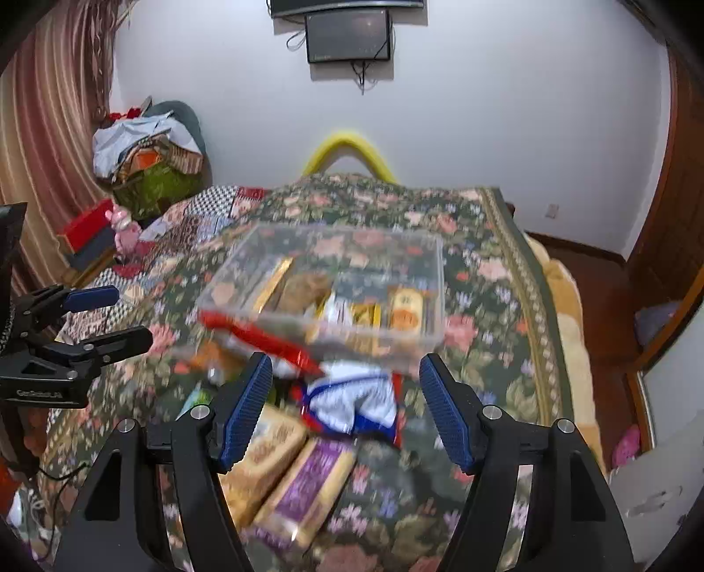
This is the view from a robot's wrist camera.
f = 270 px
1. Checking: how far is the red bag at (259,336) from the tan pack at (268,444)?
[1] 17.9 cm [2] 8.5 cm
2
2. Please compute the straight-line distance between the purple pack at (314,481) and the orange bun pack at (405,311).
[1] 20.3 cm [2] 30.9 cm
1
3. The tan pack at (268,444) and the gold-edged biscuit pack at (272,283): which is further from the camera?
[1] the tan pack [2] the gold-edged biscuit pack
2
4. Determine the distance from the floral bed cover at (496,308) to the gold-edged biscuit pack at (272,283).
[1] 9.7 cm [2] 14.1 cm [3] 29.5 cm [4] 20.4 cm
3
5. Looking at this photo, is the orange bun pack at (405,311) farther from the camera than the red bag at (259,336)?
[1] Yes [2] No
1
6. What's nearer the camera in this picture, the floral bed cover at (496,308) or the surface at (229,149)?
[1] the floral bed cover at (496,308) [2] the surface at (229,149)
1
